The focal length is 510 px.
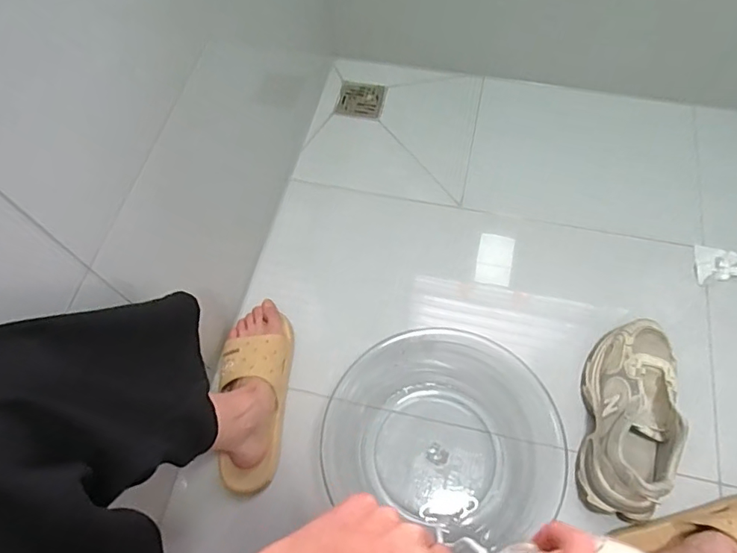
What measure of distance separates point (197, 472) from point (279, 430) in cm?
14.7

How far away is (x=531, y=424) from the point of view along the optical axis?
764 mm

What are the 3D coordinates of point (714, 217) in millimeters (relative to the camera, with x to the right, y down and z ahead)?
(846, -144, 1242)

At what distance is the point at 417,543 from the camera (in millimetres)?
321

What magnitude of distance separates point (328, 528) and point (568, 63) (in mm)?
1114

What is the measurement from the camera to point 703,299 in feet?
2.896

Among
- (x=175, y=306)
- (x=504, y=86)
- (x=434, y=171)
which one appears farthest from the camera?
(x=504, y=86)

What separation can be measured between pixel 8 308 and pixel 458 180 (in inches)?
31.84

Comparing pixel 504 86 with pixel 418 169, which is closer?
pixel 418 169

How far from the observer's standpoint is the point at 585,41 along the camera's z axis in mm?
1091

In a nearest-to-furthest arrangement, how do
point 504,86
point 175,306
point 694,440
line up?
point 175,306, point 694,440, point 504,86

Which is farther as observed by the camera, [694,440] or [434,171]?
[434,171]

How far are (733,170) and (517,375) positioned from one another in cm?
89.9

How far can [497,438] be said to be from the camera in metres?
0.777

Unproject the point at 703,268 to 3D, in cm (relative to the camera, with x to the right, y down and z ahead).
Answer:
(59.3, -1.4, 89.9)

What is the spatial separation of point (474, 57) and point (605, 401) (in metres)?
0.803

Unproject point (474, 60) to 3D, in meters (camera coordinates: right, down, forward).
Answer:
(0.242, -0.494, 1.162)

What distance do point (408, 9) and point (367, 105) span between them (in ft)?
0.726

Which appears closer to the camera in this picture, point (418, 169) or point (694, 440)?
point (694, 440)

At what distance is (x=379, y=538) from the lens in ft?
1.062

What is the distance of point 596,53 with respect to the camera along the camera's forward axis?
1091 millimetres

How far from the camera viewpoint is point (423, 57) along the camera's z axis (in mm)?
1172

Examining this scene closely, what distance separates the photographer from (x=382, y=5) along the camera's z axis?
1104mm
